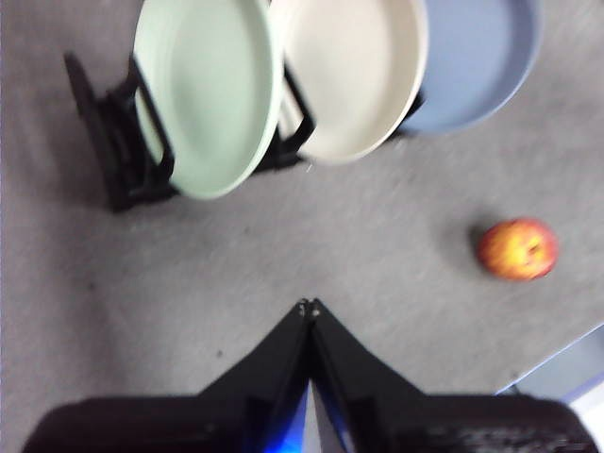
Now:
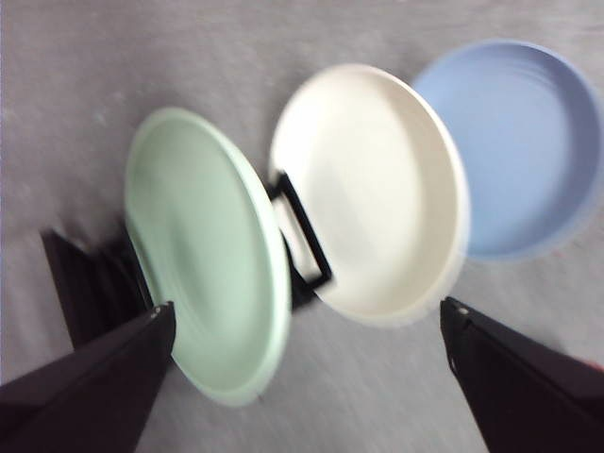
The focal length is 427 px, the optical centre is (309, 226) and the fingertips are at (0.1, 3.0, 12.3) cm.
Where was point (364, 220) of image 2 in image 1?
[342, 77]
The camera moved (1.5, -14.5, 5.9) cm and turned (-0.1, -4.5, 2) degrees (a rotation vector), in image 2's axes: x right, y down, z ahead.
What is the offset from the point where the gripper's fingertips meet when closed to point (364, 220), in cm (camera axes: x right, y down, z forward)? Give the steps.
In image 1: (342, 77)
Lens distortion: small
With the camera's turn undone = (342, 77) rotated by (0.1, 4.5, -2) degrees = (371, 73)
Parallax in y = 73 − 220 = -147 px
Pixels from centre = 73 − 226 = -153 px
Depth = (focal length × move down − pixels from centre × move ahead) ÷ parallax = (427 × (-14.5) − (-153) × 5.9) ÷ (-147) = (-6191.5 − (-902.7)) ÷ (-147) = -5288.8 ÷ (-147) = 36.0 cm
Right of the camera = (x − centre x) × depth ÷ focal length = (364 − 309) × 36.0 ÷ 427 = 4.6 cm
Down from the camera = (y − centre y) × depth ÷ focal length = (220 − 226) × 36.0 ÷ 427 = -0.5 cm
Offset = (right, down, depth) − fingertips = (4.6, -0.5, 36.0) − (0.1, 3.0, 12.3) = (4.5, -3.5, 23.7) cm
Between the fingers? no
